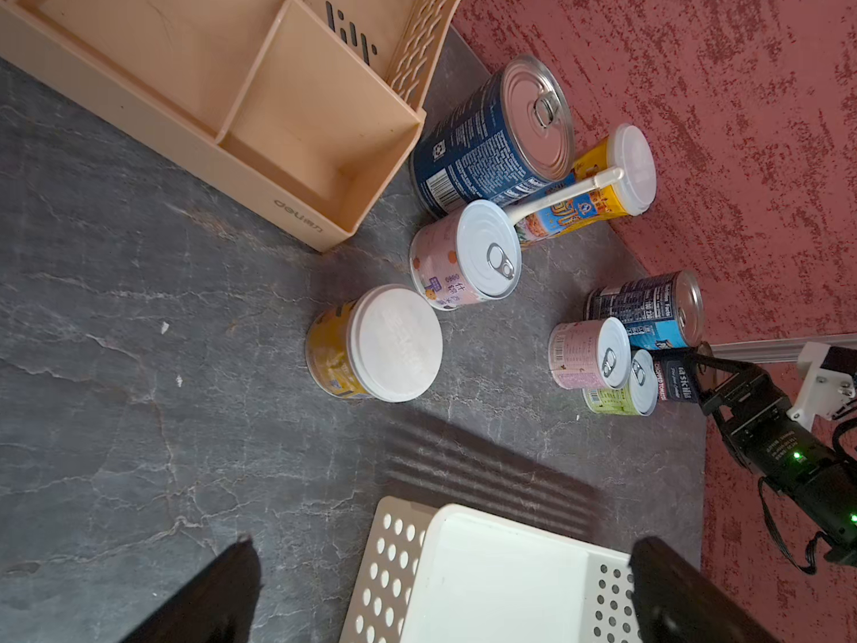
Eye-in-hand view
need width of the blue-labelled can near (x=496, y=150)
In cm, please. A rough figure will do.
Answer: approx. 8cm
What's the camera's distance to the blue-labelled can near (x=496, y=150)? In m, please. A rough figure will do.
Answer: approx. 0.28m
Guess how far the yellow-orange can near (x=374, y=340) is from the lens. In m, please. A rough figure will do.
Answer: approx. 0.22m
